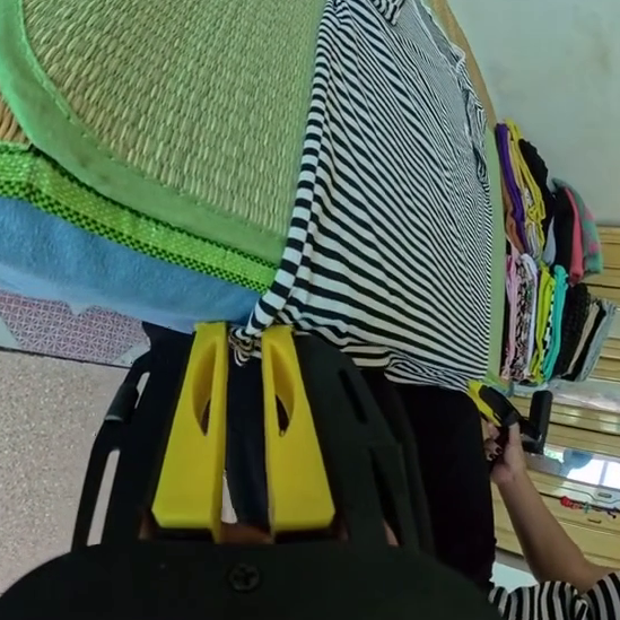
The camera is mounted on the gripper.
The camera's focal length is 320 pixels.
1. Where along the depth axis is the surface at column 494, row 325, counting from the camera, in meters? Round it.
Around 0.97 m
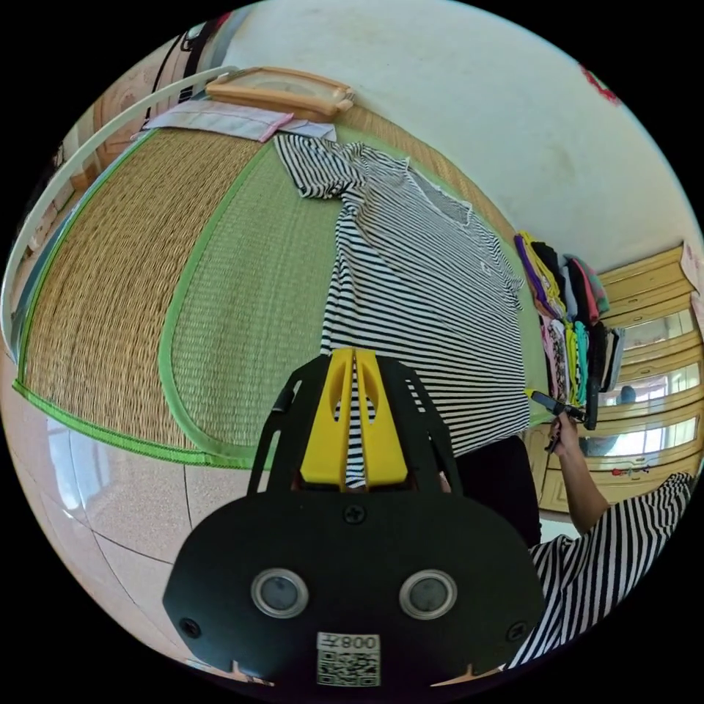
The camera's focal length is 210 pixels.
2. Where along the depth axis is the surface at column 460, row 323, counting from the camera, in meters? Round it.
Around 0.47 m
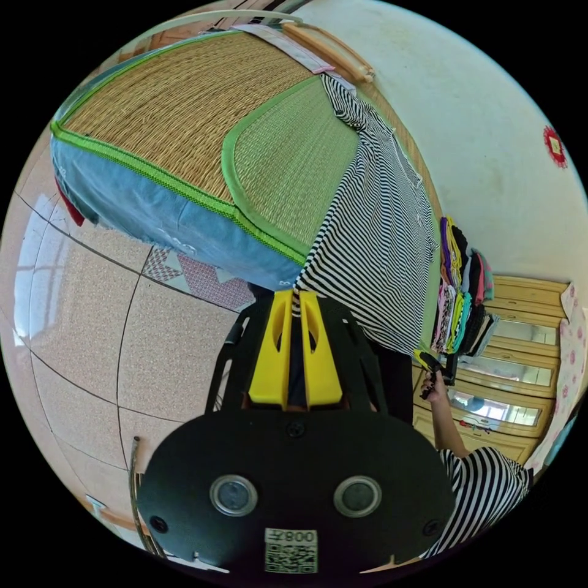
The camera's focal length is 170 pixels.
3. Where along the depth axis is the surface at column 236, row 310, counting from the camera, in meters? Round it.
Around 0.93 m
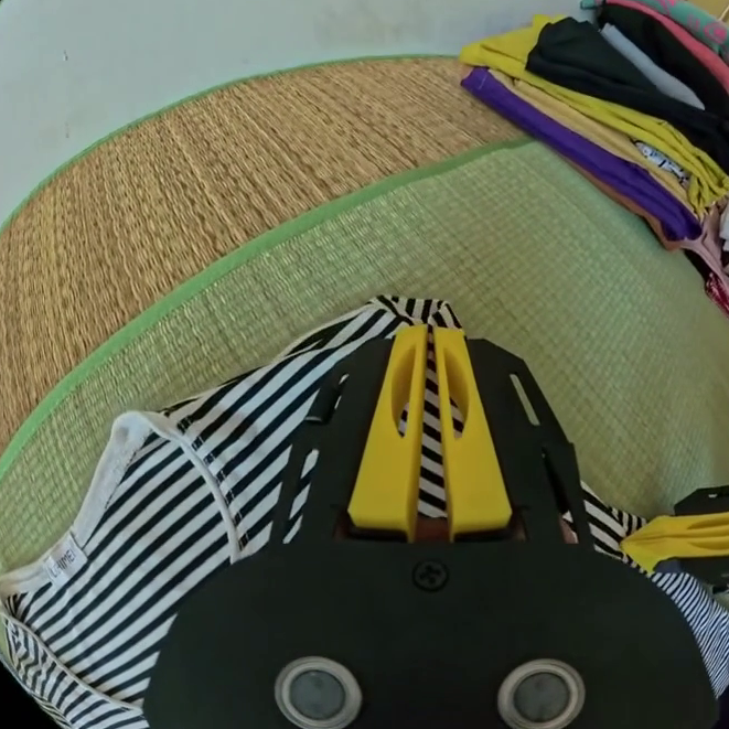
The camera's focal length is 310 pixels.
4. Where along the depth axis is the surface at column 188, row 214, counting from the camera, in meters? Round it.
Around 0.27 m
